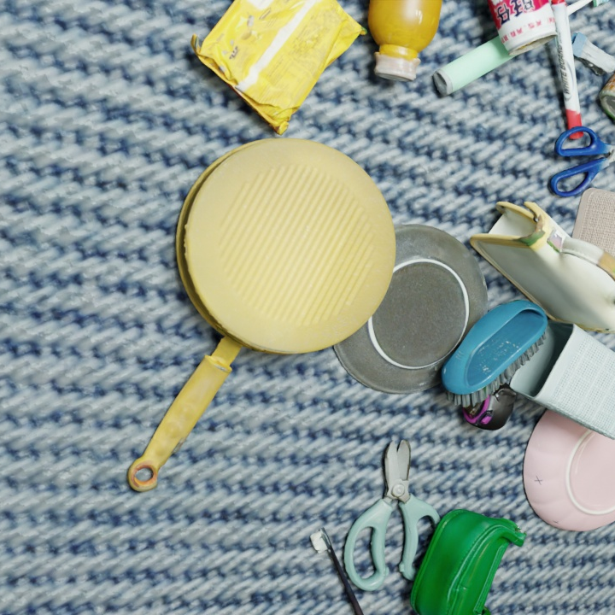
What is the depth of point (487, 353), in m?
0.78
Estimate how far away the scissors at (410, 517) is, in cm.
84.6
